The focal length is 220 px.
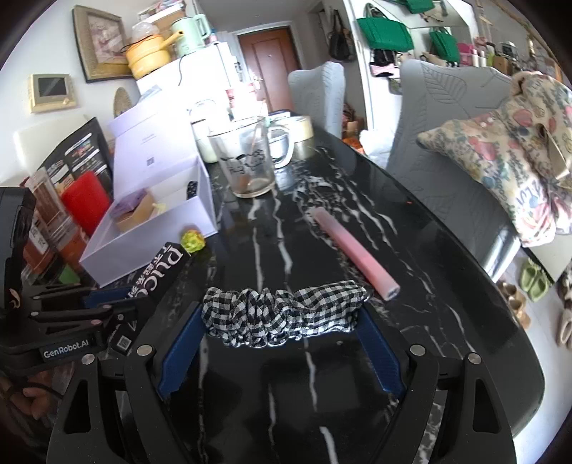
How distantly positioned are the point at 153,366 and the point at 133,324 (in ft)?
0.390

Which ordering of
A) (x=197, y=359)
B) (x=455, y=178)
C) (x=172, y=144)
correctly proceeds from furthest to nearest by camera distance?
(x=172, y=144), (x=455, y=178), (x=197, y=359)

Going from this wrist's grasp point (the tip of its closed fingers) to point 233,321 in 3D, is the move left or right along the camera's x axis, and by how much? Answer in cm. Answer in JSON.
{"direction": "left", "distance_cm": 2.4}

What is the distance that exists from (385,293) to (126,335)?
0.712 feet

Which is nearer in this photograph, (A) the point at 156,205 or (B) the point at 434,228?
(B) the point at 434,228

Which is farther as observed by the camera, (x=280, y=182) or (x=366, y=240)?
(x=280, y=182)

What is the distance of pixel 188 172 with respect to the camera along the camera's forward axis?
42.2cm

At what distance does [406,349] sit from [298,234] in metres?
0.186

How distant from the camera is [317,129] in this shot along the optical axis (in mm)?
549

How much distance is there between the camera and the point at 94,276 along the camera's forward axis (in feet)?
0.809

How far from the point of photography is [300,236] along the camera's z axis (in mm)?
240

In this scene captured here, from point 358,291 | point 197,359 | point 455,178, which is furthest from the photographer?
point 455,178

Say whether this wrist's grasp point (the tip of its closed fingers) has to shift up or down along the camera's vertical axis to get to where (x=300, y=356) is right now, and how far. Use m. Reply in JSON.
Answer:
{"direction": "down", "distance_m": 0.045}

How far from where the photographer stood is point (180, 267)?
0.627 ft

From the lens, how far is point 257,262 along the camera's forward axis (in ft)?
0.741

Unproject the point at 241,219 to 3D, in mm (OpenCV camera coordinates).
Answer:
(-54, -33, 293)

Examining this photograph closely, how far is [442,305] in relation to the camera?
13.9 cm

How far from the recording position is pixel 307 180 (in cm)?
33.2

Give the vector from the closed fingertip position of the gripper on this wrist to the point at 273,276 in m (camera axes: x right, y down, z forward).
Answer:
(-0.009, -0.006, 0.079)

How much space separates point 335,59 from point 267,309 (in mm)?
2472

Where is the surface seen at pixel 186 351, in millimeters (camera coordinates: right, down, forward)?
(-41, 47, 81)

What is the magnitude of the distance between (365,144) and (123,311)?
203.1cm

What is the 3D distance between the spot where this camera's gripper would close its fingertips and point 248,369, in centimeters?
6.5

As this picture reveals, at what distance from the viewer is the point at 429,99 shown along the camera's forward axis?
0.322 meters

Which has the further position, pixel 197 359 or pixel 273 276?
pixel 273 276

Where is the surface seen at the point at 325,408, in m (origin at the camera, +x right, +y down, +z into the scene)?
(0.029, 0.107, 0.112)

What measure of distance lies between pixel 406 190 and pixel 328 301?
24.0cm
